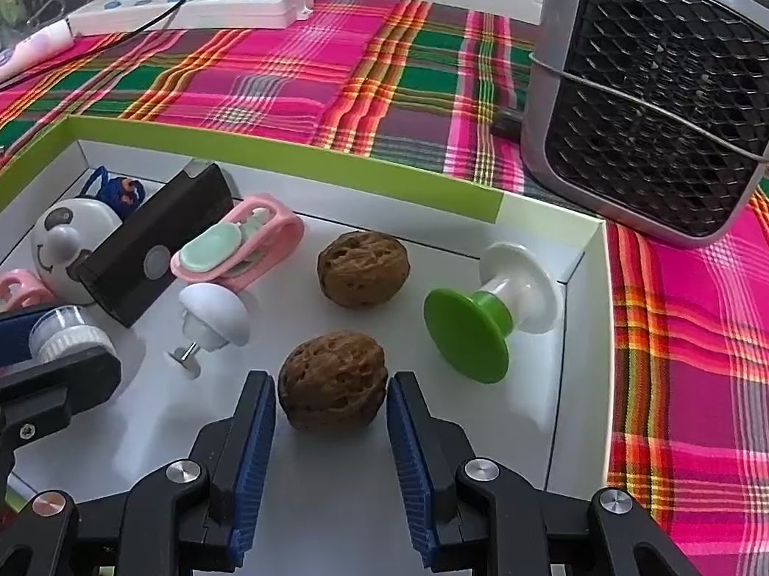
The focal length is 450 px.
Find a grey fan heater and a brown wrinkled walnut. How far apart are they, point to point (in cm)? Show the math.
Grey fan heater: at (667, 58), depth ~ 11.6 cm
Brown wrinkled walnut: at (331, 380), depth ~ 10.9 cm
Difference across the image ~ 16.0 cm
Depth difference = 11.6 - 10.9 = 0.7 cm
Total distance = sqrt(difference across the image**2 + depth difference**2) = sqrt(16.0**2 + 0.7**2) = 16.0 cm
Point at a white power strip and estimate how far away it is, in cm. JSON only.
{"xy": [274, 5], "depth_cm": 31.1}
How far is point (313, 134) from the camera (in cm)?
22.3
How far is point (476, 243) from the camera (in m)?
0.16
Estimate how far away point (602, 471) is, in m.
0.08
